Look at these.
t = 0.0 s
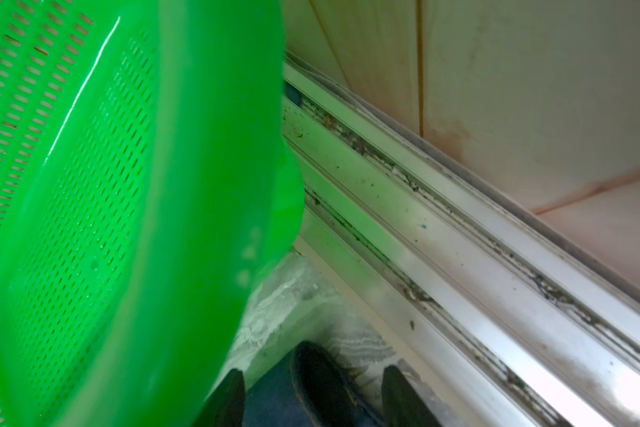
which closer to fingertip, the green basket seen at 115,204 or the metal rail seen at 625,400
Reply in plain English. Looks like the metal rail.
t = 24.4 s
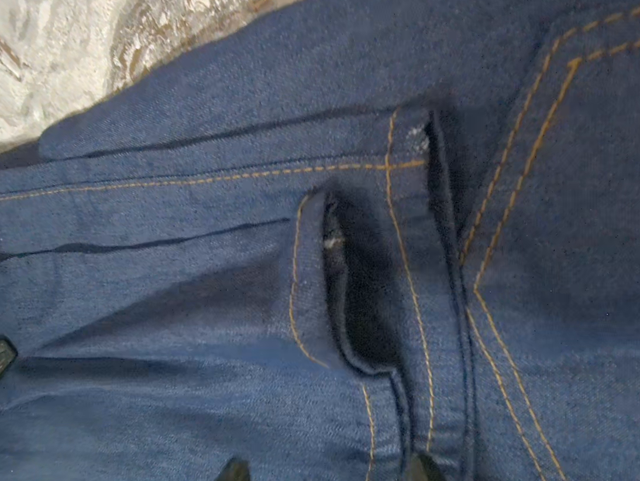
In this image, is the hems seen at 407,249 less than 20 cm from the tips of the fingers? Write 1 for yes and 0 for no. 1
